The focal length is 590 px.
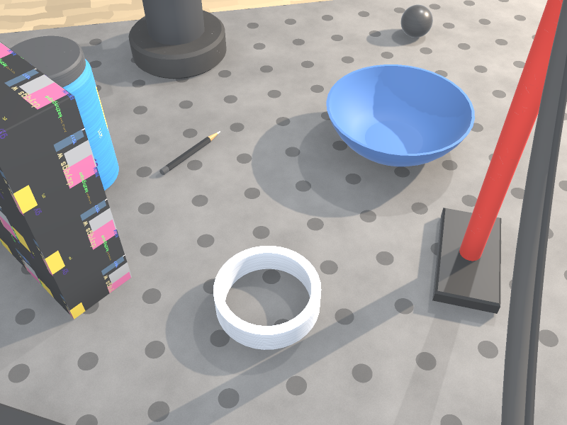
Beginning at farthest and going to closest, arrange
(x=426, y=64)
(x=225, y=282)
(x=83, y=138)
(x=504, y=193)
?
(x=426, y=64)
(x=225, y=282)
(x=504, y=193)
(x=83, y=138)

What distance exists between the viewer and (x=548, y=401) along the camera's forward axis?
464mm

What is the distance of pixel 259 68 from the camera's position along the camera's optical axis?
769 millimetres

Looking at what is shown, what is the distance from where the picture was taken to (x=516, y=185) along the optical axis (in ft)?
2.05

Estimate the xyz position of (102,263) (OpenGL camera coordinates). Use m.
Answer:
(-0.154, -0.043, -0.502)

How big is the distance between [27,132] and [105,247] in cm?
14.1

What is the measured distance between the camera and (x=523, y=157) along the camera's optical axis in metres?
0.65

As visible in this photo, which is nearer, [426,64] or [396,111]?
[396,111]

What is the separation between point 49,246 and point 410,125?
0.42 m

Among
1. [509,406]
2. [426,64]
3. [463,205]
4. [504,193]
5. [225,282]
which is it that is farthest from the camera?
[426,64]

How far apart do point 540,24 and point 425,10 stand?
442 mm

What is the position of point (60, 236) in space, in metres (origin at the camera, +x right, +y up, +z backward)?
(-0.170, -0.019, -0.450)

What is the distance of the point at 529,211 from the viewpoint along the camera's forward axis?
0.34 m

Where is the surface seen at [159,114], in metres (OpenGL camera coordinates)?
(-0.147, 0.117, -0.705)

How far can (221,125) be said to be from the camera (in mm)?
691

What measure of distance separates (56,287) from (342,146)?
340mm

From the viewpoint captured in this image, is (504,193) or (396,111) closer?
(504,193)

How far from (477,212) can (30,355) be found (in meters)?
0.39

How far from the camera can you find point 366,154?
60.6cm

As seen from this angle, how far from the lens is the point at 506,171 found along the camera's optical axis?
455mm

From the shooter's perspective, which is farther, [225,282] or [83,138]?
[225,282]

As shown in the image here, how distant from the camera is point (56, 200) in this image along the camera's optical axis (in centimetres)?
42.8

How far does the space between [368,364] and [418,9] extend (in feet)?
1.67
